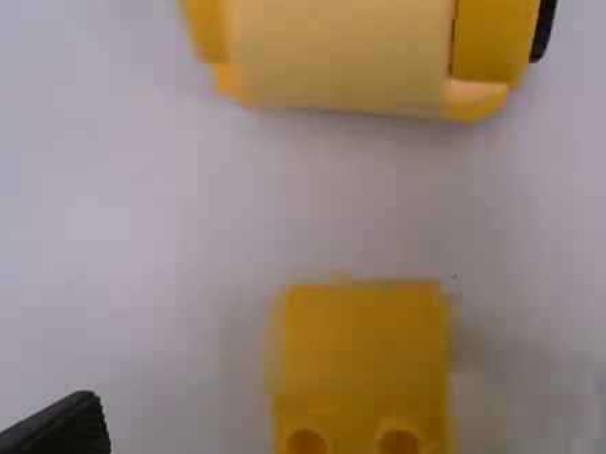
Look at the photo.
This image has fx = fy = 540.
Quick one: point (x=26, y=447) or point (x=354, y=218), which is farther out from the camera?
=> point (x=354, y=218)
Point (x=471, y=0) and point (x=594, y=290): which one is nearer to the camera?
=> point (x=471, y=0)
What distance is point (x=352, y=313) from the camera at?
=> 99mm
Say how far point (x=389, y=421) is from point (x=354, y=218).
=> 41mm
Is point (x=389, y=421) out past 200mm from the camera? (yes/no)
=> no
Guess how far point (x=356, y=420) is from the lens.
=> 94mm
How far off is point (x=352, y=313) from point (x=471, y=0)?
=> 56mm
